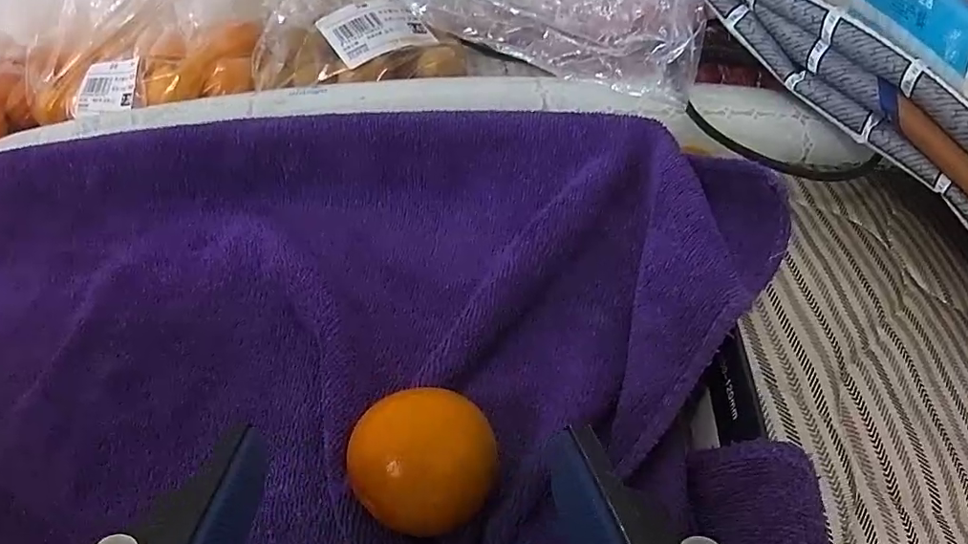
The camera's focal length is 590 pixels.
(1) I'm curious, is the yellow fruit near <420, 459> narrower than 2 centimetres? Reply YES or NO.
Solution: NO
(2) Suppose the yellow fruit near <420, 459> doesn't move. Would the purple towel near <96, 303> have to travel farther from the camera or closer to the camera to reach it?
Solution: Closer
(3) is the purple towel near <96, 303> left or right of the yellow fruit near <420, 459> in this picture?
Solution: Left
(4) To place the purple towel near <96, 303> at the yellow fruit near <420, 459>, would a person move it down or up in the picture?
Solution: Down
